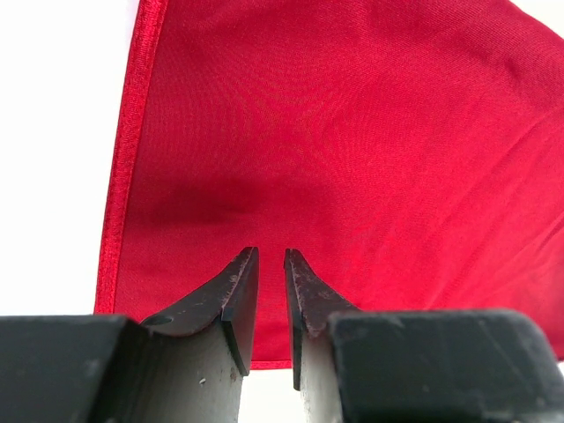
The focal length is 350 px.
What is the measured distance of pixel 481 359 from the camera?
31mm

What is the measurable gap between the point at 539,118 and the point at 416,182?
0.089 meters

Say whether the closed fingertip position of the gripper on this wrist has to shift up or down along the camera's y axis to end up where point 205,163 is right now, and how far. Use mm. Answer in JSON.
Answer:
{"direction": "up", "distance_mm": 39}

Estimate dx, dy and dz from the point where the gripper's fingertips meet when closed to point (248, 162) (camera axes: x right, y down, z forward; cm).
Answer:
(-1.0, -4.0, 0.5)

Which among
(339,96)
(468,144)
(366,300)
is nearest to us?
(339,96)

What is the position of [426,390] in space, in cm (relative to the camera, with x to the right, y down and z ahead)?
(1.2, 1.5, 3.0)

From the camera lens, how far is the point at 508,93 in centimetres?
18.8

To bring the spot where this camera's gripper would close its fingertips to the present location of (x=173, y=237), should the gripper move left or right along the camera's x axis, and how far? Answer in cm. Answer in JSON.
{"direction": "left", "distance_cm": 4.6}

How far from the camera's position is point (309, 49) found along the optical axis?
14.0cm

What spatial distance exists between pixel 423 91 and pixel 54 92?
15.7 cm

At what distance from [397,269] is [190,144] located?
155 millimetres

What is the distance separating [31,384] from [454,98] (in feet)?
0.650

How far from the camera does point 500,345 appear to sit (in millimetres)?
32

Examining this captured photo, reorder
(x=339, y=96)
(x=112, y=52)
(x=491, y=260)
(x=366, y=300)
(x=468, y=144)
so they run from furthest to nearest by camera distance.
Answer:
(x=491, y=260) → (x=366, y=300) → (x=468, y=144) → (x=339, y=96) → (x=112, y=52)

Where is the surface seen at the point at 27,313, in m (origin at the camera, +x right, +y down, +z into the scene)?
(-0.114, 0.043, 0.152)

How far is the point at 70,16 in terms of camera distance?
0.108 meters

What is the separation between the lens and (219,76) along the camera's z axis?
133mm

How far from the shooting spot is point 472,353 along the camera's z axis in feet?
0.104

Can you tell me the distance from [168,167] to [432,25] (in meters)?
0.132

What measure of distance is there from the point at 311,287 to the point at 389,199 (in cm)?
11.5

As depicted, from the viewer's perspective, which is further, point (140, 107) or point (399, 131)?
point (399, 131)

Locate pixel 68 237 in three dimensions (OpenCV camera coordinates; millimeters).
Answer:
(-90, 9, 142)

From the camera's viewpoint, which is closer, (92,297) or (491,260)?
(92,297)

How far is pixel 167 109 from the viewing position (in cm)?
13.2

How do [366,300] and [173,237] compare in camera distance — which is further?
[366,300]

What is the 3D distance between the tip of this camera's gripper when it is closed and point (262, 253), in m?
0.033

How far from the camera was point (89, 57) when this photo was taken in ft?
0.376
